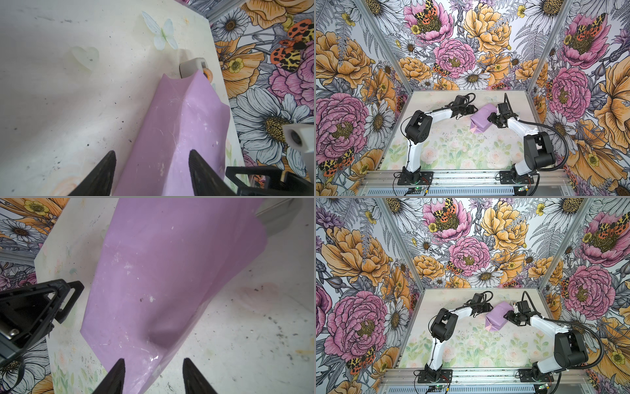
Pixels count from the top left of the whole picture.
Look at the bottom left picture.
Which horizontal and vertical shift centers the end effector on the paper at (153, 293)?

1 millimeter to the right / 44 millimeters up

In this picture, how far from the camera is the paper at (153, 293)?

112 millimeters

